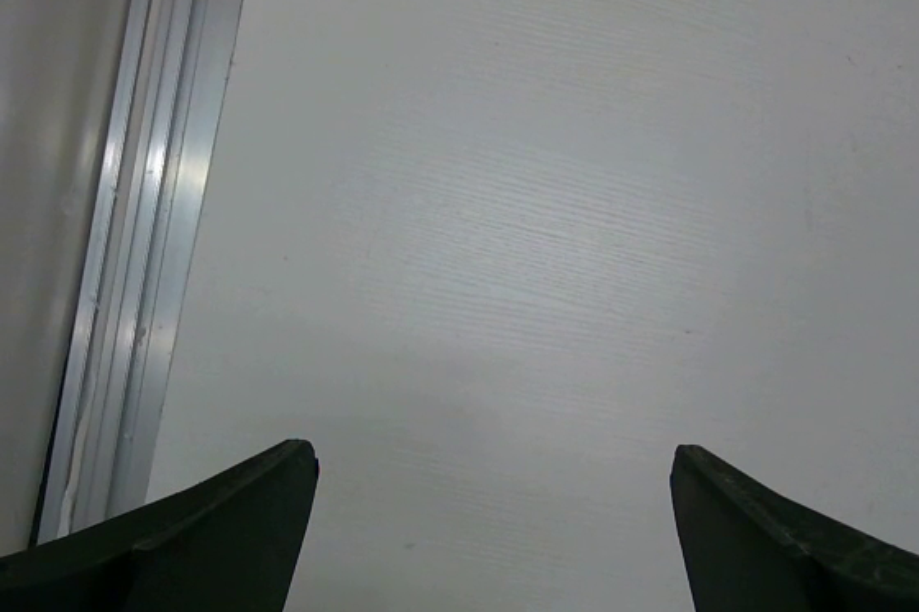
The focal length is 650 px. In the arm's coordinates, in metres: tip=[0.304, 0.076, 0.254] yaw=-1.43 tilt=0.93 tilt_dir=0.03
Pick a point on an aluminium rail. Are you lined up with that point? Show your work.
Aluminium rail: pixel (140, 263)
Going straight down, the gripper lands at: (444, 428)
Error right in the image ≈ -0.177 m
Error up in the image ≈ 0.095 m
Image right, in the arm's axes = (cos(yaw), sin(yaw)) = (cos(-1.43), sin(-1.43)) = (0.140, -0.990)
Image up, in the arm's axes = (-sin(yaw), cos(yaw)) = (0.990, 0.140)
Move = error right × image right + error up × image up = -0.177 × (0.140, -0.990) + 0.095 × (0.990, 0.140) = (0.069, 0.189) m
Target = tip + move = (0.304, 0.076) + (0.069, 0.189) = (0.373, 0.265) m
Length of the move = √(0.069² + 0.189²) = 0.201 m
Lined up (within 0.02 m)? 0.201 ≥ 0.02, so no
